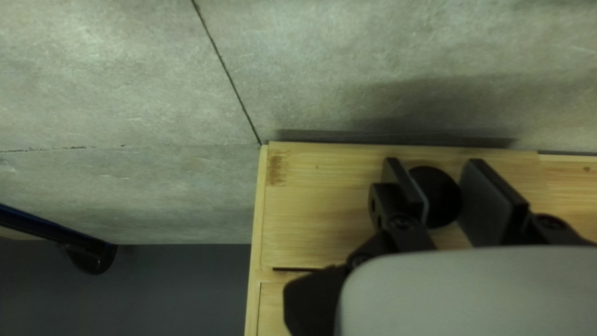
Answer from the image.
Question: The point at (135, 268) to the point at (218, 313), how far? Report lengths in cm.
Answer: Roughly 15.7 cm

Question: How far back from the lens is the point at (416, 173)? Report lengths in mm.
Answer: Roughly 169 mm

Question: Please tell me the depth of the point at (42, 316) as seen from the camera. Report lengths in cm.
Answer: Roughly 54.9 cm

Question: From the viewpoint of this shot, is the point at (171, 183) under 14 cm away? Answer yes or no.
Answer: No

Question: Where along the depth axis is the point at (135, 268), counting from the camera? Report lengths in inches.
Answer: Roughly 21.5 in

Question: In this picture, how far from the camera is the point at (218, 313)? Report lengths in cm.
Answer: Roughly 51.1 cm

